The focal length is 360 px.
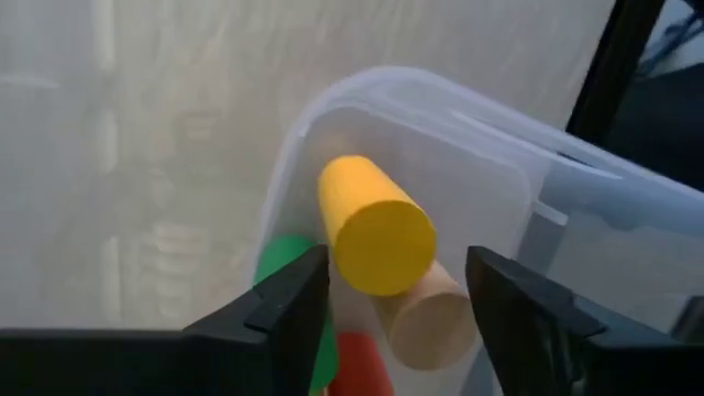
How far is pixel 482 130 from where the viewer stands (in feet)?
0.543

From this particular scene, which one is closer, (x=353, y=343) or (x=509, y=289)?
(x=509, y=289)

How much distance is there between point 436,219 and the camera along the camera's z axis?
17.5 centimetres

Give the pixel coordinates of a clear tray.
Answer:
(441,99)

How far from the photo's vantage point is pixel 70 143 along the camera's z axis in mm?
132

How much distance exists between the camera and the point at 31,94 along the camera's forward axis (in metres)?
0.124

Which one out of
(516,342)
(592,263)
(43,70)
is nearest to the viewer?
(516,342)

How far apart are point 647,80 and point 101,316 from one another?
0.281 meters

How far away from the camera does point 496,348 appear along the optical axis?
0.085 meters

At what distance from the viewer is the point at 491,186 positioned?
17.6cm

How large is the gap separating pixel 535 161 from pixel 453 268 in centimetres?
6.8

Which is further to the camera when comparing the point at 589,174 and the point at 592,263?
the point at 592,263

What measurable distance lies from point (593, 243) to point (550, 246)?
1.17 inches

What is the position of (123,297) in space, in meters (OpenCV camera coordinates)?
(-0.103, 0.043, 0.157)

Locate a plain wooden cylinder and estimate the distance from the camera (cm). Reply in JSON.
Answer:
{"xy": [435, 318], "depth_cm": 11.1}

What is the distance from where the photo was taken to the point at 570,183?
18.5 centimetres

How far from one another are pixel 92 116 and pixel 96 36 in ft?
0.091

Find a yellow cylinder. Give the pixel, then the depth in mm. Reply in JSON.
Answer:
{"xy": [375, 224], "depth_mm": 95}

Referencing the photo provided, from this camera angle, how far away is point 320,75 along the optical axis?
14.3 centimetres

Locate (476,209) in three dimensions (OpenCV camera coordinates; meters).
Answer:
(0.061, 0.004, 0.178)
